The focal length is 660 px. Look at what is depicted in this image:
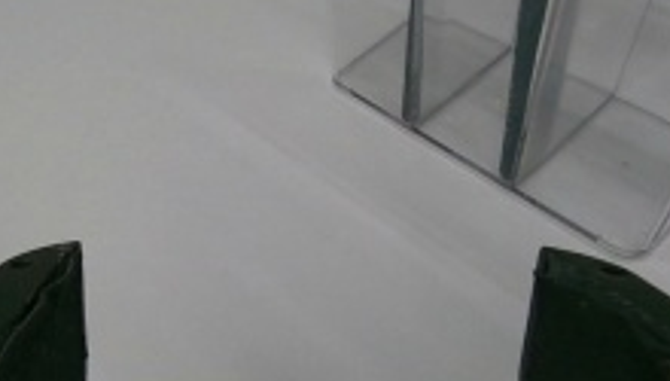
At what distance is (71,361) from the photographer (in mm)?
84

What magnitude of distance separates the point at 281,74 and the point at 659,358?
0.693 ft

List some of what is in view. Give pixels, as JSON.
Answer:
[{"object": "clear holder", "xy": [571, 38]}]

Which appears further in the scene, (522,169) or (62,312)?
(522,169)

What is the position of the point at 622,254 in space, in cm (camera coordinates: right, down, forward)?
(8.4, 1.9, 20.9)

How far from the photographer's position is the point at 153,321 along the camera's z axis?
0.660 feet

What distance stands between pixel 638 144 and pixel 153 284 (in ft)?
0.476

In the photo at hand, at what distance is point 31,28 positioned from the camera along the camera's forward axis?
30.5 cm

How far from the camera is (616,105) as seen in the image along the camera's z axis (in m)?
0.179

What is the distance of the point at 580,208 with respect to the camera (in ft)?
0.687

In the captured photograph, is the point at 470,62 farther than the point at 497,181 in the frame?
No

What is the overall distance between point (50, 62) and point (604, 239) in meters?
0.234

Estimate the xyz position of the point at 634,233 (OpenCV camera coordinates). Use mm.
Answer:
(85, 13, 203)

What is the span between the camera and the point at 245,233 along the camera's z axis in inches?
8.68

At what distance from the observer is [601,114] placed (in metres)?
0.184

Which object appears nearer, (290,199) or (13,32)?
(290,199)

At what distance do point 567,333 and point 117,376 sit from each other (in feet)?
0.468

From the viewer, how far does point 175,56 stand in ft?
0.925
